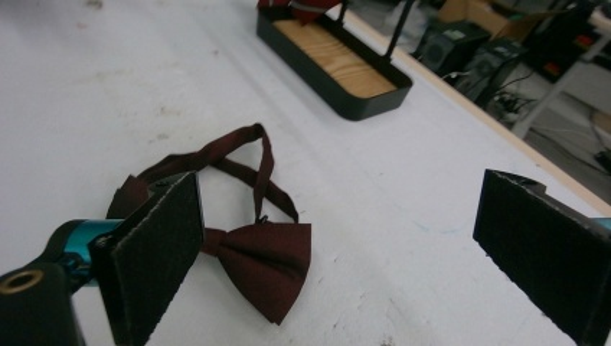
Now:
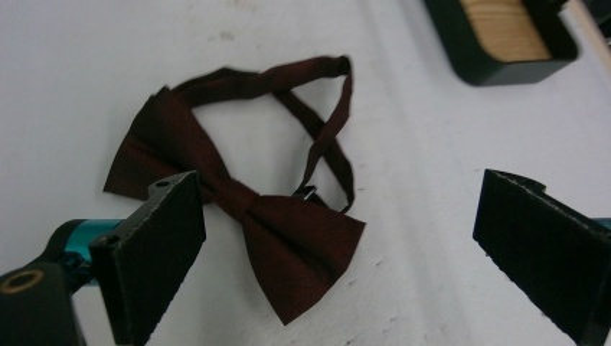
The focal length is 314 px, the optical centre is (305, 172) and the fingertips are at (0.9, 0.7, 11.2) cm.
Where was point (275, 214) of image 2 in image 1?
[243, 237]
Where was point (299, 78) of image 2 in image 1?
[228, 147]
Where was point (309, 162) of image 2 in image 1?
[255, 201]
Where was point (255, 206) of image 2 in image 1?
[226, 237]
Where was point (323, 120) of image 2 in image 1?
[256, 170]
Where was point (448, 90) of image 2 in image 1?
[340, 128]
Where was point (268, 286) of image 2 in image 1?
[254, 297]
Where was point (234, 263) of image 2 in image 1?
[221, 297]
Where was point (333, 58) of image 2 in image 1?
[249, 126]
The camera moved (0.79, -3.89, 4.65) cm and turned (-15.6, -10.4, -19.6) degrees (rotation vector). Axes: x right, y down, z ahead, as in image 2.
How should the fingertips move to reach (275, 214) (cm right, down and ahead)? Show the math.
In image 1: (243, 237)
Lens distortion: small
Corrected for the turn = (243, 237) rotated by (15.6, 10.4, 19.6) degrees = (297, 137)
Parallax in y = 137 − 214 = -77 px
Pixels from centre = 137 − 172 = -35 px
Depth = (focal length × move down − pixels from centre × move ahead) / parallax = (314 × (-3.89) − (-35) × 4.65) / (-77) = (-1221.46 − (-162.75)) / (-77) = -1058.71 / (-77) = 13.7 cm
Right of the camera = (x − centre x) × depth / focal length = (275 − 305) × 13.7 / 314 = -1.3 cm
Down from the camera = (y − centre y) × depth / focal length = (214 − 172) × 13.7 / 314 = 1.8 cm
Offset = (right, down, depth) − fingertips = (-1.3, 1.8, 13.7) − (0.9, 0.7, 11.2) = (-2.2, 1.1, 2.5) cm
Would closing now pinch that exact spot? no
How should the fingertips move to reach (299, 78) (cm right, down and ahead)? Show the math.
In image 1: (228, 147)
Lens distortion: small
Corrected for the turn = (228, 147) rotated by (15.6, 10.4, 19.6) degrees = (311, 44)
Parallax in y = 44 − 78 = -34 px
Pixels from centre = 44 − 172 = -128 px
Depth = (focal length × move down − pixels from centre × move ahead) / parallax = (314 × (-3.89) − (-128) × 4.65) / (-34) = (-1221.46 − (-595.2)) / (-34) = -626.26 / (-34) = 18.4 cm
Right of the camera = (x − centre x) × depth / focal length = (299 − 305) × 18.4 / 314 = -0.4 cm
Down from the camera = (y − centre y) × depth / focal length = (78 − 172) × 18.4 / 314 = -5.5 cm
Offset = (right, down, depth) − fingertips = (-0.4, -5.5, 18.4) − (0.9, 0.7, 11.2) = (-1.3, -6.2, 7.2) cm
Would closing now pinch that exact spot? no
